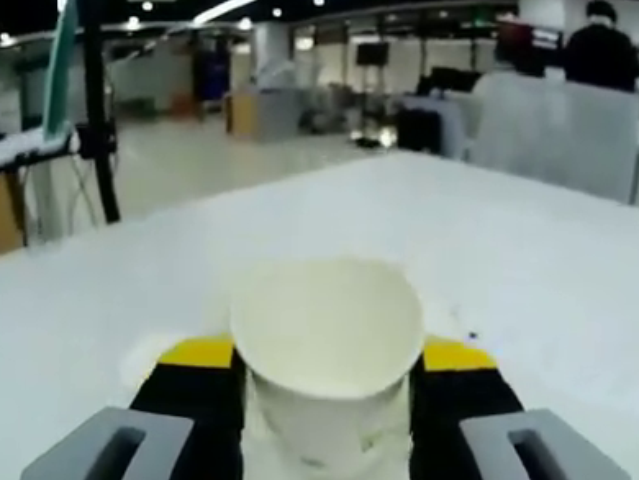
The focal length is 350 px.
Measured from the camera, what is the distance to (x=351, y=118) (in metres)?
5.655

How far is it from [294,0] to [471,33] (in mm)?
3033

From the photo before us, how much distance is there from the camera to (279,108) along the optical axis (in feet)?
16.994

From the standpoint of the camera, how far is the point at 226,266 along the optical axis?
0.412 meters

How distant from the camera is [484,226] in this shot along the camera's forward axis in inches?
19.97

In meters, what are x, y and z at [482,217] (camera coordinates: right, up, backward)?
(0.275, 0.031, -0.541)

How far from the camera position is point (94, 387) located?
0.223 metres

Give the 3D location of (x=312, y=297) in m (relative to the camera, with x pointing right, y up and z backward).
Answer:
(-0.002, -0.019, -0.111)

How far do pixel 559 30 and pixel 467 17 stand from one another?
3.092 meters

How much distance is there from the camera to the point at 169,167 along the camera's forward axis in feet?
12.904

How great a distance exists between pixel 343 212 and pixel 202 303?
299mm

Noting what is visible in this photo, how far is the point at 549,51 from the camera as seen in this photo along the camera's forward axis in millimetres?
1967

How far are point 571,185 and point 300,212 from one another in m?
0.651

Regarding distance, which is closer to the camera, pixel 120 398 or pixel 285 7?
pixel 120 398

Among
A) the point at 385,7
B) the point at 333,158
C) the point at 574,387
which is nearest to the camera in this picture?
the point at 574,387

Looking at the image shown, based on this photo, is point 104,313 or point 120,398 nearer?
point 120,398

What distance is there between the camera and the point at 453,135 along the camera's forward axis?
3698 mm

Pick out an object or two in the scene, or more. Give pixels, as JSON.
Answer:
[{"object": "white worktop", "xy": [634, 328]}, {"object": "white paper cup", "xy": [328, 343]}]
